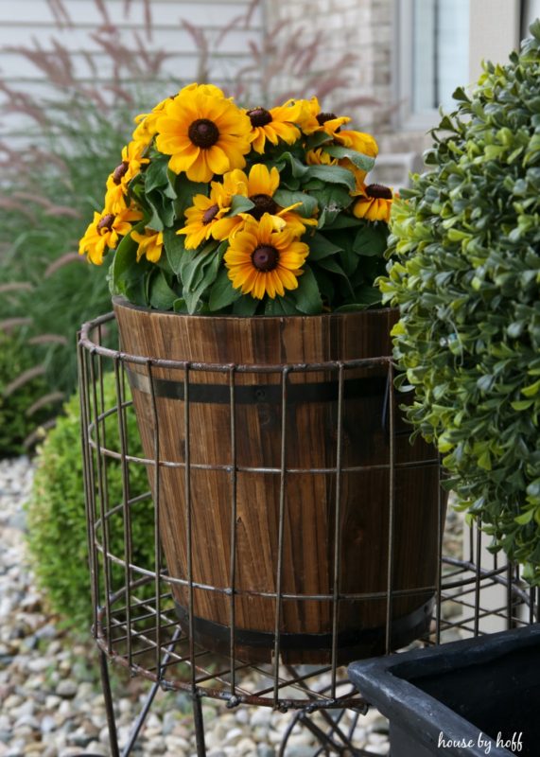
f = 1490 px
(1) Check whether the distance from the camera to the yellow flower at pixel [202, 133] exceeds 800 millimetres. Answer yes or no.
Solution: Yes.
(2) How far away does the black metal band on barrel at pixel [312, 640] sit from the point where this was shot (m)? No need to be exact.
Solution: 1.39 metres from the camera.
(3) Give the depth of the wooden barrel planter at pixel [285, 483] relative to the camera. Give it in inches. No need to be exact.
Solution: About 52 inches from the camera.
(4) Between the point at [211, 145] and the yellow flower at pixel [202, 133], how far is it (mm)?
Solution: 17 millimetres or so.
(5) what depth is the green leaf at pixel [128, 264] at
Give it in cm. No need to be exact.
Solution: Approximately 141 centimetres.
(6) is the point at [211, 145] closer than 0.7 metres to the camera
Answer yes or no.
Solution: No.
